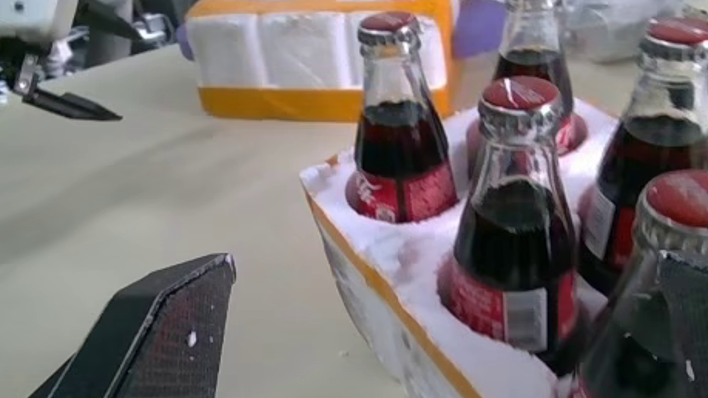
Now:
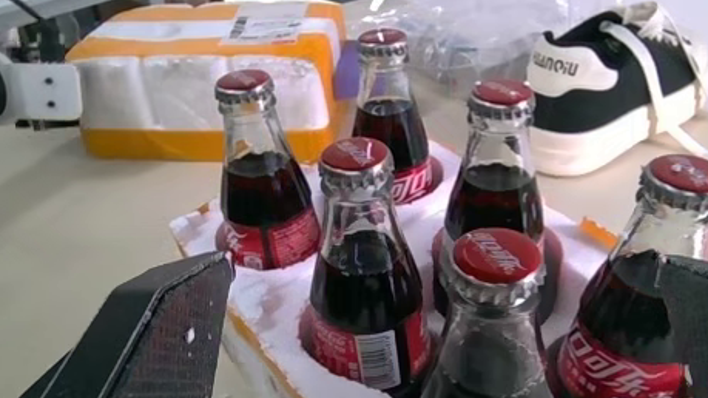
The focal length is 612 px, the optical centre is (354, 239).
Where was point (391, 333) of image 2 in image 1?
[542, 292]
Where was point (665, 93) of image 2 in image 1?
out of view
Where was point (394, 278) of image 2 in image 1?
[550, 232]
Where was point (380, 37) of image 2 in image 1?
out of view
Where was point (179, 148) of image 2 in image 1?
[295, 108]
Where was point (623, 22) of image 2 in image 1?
out of view
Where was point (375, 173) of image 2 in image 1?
[544, 113]
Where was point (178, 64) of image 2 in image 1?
[296, 20]
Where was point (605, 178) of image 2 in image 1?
out of view
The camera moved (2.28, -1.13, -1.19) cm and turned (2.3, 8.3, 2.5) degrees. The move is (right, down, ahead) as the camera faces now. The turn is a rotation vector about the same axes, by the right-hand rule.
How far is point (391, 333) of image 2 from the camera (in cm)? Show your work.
In image 1: (542, 292)
Lens distortion: small
With the camera's turn undone = (542, 292) rotated by (-2.3, -8.3, -2.5) degrees = (452, 309)
Parallax in x = 452 - 391 = 61 px
Pixels from centre = 452 - 354 = 98 px
Depth = (focal length * move right - pixels from centre * move ahead) / parallax = (612 * 2.28 - 98 * (-1.19)) / 61 = (1395.36 - (-116.62)) / 61 = 1511.98 / 61 = 24.8 cm
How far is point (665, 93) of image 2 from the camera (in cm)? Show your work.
In image 1: out of view, so can't triangulate
Depth by eye ~ 54.4 cm
